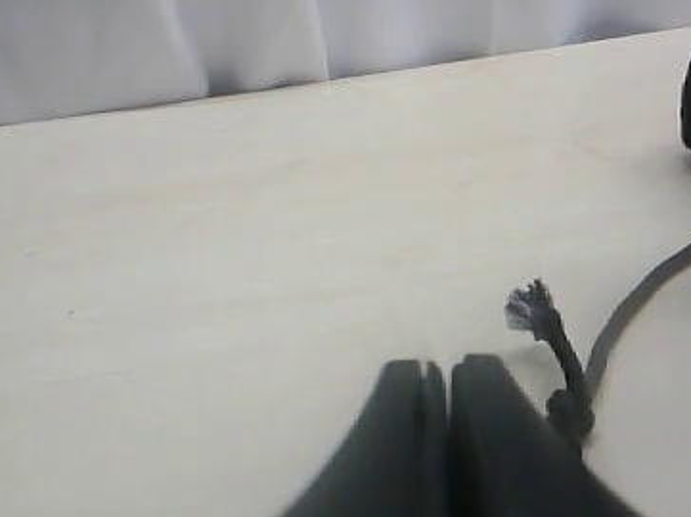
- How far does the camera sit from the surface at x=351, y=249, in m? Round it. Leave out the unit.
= 0.49
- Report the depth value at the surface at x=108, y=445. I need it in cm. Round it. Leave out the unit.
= 40
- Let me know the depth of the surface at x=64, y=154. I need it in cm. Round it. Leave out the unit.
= 62
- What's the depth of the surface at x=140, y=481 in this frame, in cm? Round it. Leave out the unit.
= 38
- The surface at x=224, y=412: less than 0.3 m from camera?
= No
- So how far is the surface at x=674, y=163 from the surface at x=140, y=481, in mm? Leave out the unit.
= 335
